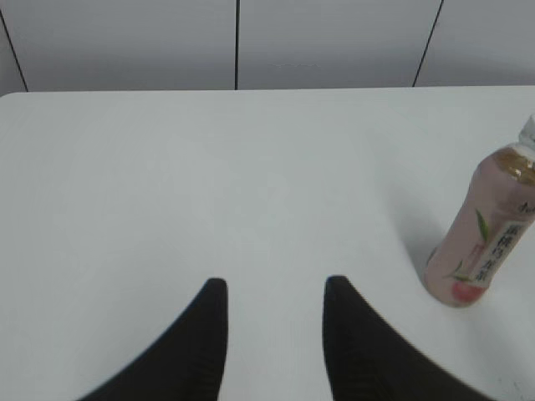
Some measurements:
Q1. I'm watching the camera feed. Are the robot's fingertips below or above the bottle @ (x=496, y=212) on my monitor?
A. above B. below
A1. B.

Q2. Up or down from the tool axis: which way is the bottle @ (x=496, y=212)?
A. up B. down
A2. B.

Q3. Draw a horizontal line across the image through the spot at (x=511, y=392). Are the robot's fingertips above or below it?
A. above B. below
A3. A.

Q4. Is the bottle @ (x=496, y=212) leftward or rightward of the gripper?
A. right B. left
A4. A.

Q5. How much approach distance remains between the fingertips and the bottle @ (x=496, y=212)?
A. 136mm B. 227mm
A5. B.

